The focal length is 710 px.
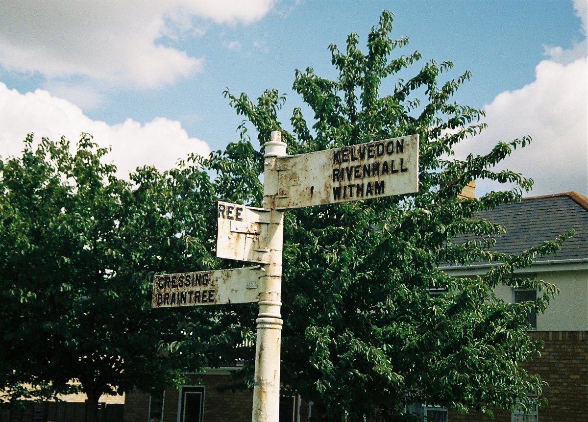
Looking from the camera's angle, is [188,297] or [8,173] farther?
[8,173]

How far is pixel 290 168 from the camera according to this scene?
567 centimetres

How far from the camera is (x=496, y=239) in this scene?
68.4ft

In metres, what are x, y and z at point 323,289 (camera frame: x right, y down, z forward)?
(0.49, 1.33, 12.05)

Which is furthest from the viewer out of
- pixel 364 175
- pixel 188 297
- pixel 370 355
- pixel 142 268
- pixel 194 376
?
pixel 194 376

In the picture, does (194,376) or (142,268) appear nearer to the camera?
(142,268)

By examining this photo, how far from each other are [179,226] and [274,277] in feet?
32.5

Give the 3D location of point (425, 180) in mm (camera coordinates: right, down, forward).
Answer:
(2397, -554, 12953)

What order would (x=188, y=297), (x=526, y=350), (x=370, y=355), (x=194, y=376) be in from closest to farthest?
(x=188, y=297) < (x=370, y=355) < (x=526, y=350) < (x=194, y=376)

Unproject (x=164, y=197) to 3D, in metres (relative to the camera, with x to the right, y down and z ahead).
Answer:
(-2.92, -0.31, 16.00)

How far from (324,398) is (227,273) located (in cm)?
663

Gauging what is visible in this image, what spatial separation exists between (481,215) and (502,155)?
10791mm

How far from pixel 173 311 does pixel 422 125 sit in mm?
6790

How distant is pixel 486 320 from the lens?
38.9 feet

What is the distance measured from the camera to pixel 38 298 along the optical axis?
16.6 meters

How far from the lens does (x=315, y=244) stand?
457 inches

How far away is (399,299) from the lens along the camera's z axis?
1203cm

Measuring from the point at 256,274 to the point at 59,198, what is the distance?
12766 millimetres

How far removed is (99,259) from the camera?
16125 millimetres

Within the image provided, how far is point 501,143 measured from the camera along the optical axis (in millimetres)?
12297

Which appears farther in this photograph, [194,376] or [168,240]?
[194,376]

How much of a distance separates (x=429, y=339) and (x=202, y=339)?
13.1 ft

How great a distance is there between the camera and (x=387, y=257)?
460 inches
